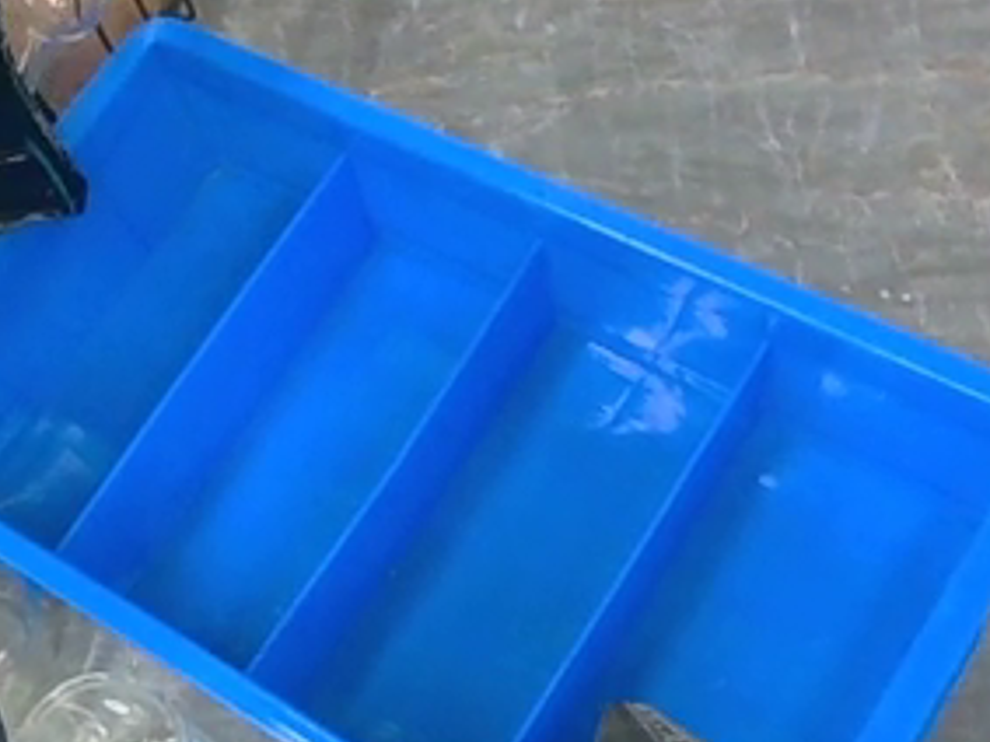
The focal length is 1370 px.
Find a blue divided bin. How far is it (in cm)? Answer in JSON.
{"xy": [442, 456], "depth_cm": 47.7}
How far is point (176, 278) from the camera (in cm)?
55.6
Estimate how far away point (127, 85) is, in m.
0.499
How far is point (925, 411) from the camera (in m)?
0.406
